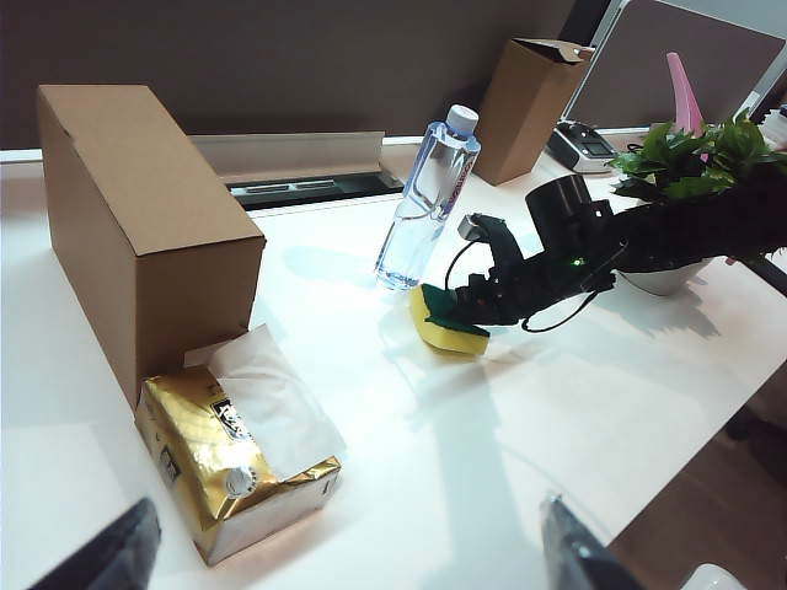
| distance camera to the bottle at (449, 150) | 0.588 m |
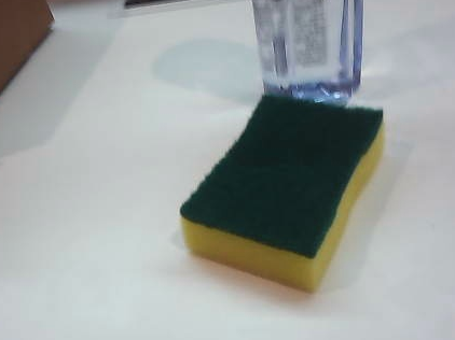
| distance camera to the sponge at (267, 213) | 0.227 m |
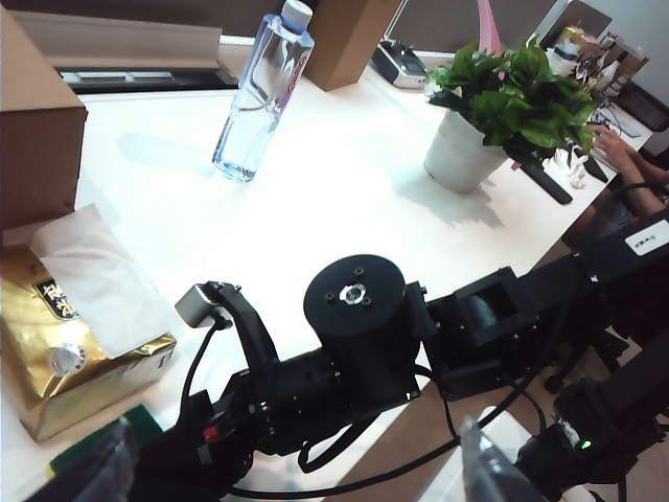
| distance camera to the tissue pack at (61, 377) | 0.315 m |
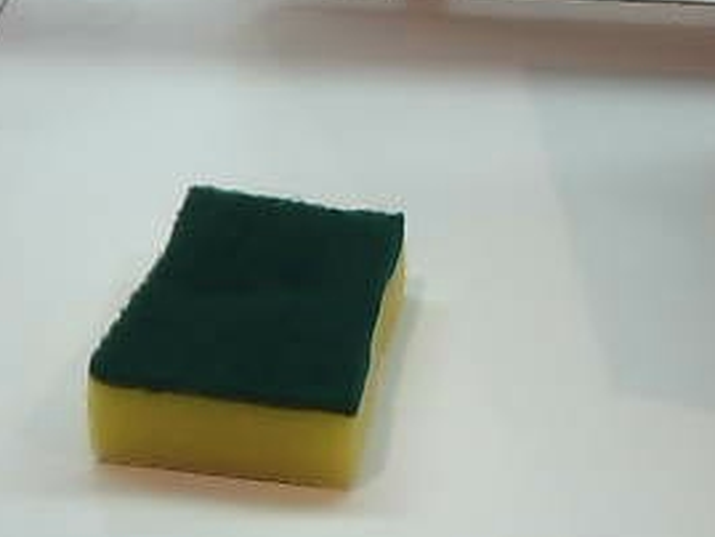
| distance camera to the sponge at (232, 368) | 0.313 m |
